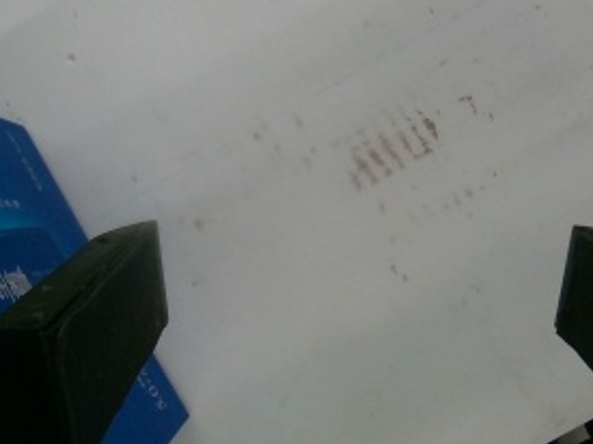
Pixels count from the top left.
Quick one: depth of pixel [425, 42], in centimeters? 33.2 cm.
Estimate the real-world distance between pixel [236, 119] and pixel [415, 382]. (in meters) 0.229 m.
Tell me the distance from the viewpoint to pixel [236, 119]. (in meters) 0.341 m.
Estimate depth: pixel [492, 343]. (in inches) 13.0 in.
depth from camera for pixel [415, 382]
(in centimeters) 33.4 cm.
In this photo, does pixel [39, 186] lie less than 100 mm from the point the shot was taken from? No.
